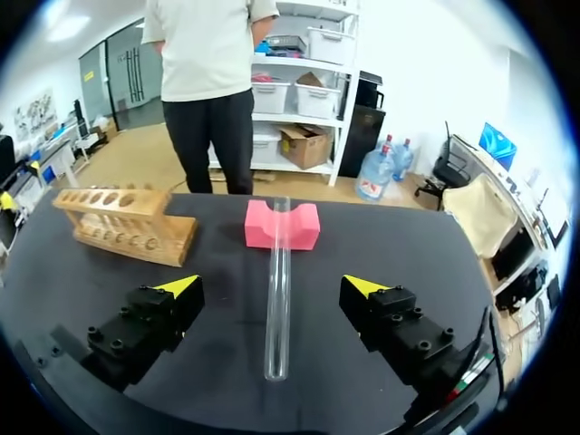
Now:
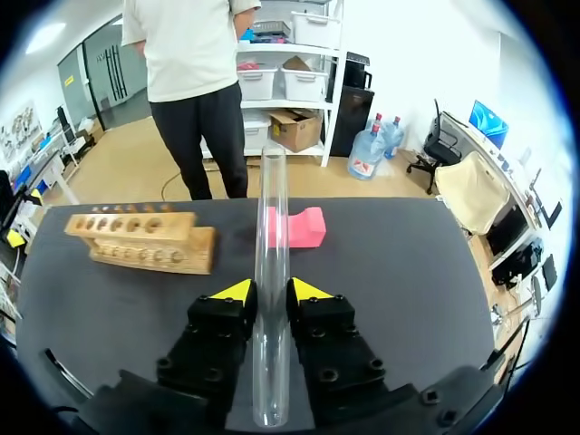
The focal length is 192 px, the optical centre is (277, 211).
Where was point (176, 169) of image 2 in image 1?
[182, 175]
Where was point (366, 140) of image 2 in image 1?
[375, 161]
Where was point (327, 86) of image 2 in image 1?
[339, 104]
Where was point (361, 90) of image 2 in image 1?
[372, 109]
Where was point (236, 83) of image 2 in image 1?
[249, 90]
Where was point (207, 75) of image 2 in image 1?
[221, 79]
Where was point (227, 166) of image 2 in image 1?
[233, 175]
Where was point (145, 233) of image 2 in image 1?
[118, 206]
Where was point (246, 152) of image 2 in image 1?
[253, 165]
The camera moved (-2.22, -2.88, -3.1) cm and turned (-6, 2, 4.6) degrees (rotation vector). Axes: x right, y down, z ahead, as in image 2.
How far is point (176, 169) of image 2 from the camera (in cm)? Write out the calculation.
In image 1: (182, 175)
Lens distortion: too large to triangulate
Depth ~ 159.9 cm
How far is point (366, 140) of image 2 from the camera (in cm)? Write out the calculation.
In image 1: (375, 161)
Lens distortion: too large to triangulate
Depth ~ 130.6 cm
